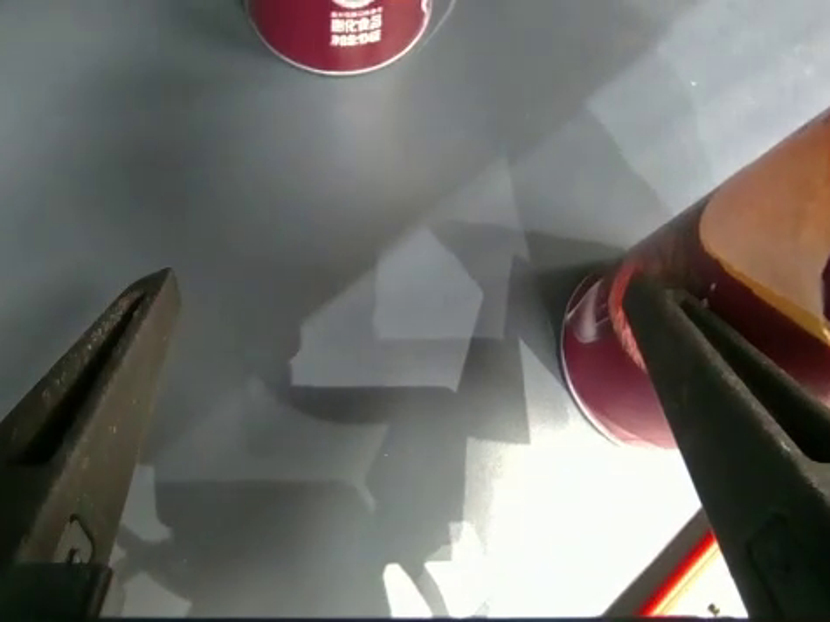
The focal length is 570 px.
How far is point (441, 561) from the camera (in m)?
0.193
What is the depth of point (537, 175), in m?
0.229
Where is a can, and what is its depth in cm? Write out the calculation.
Position in the image: (339, 37)
Edges: (261, 38), (418, 38)
Size in the image = 418 - 261 = 157 px
Actual size ≈ 6.2 cm
Distance from the camera = focal length * actual size / size in the image = 570 * 6.2 / 157 = 22.5 cm
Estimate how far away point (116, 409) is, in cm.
9.6
